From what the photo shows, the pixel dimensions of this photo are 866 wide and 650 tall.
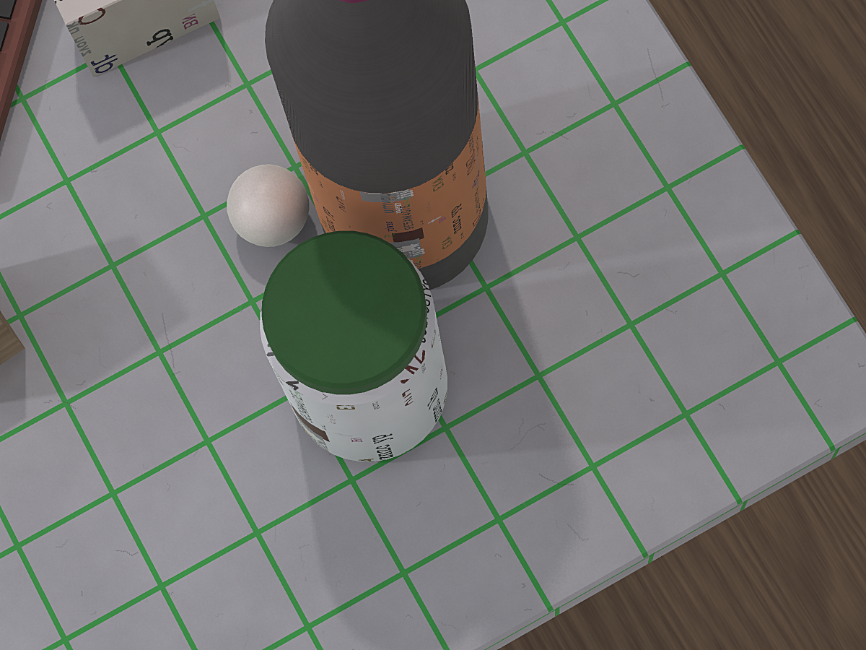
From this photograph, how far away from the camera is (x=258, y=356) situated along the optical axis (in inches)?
43.53

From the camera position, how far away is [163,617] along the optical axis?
1070 millimetres

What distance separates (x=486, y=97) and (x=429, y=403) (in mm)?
192

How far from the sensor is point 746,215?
3.650ft

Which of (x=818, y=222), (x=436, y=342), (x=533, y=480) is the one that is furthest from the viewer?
(x=818, y=222)

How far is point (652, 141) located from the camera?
1.127 meters

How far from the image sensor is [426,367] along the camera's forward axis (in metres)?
0.985

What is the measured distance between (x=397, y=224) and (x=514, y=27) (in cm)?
19.4

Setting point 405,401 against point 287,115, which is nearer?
point 287,115

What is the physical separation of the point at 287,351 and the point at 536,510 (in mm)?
186

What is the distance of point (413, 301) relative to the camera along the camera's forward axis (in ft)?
3.147

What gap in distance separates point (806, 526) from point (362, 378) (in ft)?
3.671

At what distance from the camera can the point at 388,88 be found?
0.873m

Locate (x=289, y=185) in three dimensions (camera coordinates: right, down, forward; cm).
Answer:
(-7.4, -7.2, 109.1)

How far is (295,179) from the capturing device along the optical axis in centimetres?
109.8

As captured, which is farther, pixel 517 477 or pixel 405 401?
pixel 517 477

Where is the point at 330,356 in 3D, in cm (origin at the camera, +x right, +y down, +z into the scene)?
(-4.6, 1.4, 95.4)
